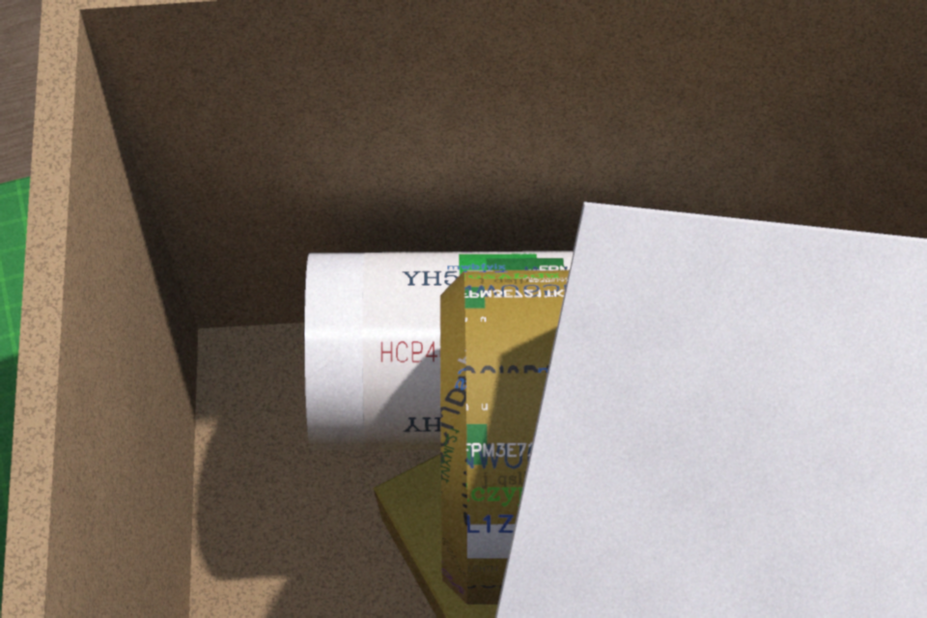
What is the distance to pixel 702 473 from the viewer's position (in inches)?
22.08

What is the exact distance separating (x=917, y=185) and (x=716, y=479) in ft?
0.653

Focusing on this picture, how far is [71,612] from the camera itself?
1.978ft

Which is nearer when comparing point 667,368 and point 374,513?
point 667,368

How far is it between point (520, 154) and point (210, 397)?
0.437ft

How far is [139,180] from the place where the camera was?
716 millimetres

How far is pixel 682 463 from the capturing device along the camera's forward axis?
563 mm

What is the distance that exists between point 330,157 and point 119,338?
79 millimetres

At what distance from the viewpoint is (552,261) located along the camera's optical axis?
2.337 ft

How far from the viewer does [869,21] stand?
26.03 inches

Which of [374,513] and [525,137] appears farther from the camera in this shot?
[374,513]

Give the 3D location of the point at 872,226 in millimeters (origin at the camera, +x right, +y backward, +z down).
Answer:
(115, -751, -23)

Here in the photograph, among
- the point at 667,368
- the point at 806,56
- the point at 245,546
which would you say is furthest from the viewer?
the point at 245,546

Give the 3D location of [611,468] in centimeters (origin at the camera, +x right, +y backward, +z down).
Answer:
(3.2, -57.0, 3.4)

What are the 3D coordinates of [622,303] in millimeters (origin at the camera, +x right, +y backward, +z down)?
(34, -578, -1)

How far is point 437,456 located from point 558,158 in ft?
0.301

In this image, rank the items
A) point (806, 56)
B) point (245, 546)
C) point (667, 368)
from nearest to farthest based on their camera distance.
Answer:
1. point (667, 368)
2. point (806, 56)
3. point (245, 546)

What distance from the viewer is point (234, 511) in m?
0.767

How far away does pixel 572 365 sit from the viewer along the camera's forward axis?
0.580 meters

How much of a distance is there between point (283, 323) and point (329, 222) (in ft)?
0.202

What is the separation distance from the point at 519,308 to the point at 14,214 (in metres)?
0.245

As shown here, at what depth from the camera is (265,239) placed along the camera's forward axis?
2.463 ft

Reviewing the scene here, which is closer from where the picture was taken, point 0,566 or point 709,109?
point 709,109
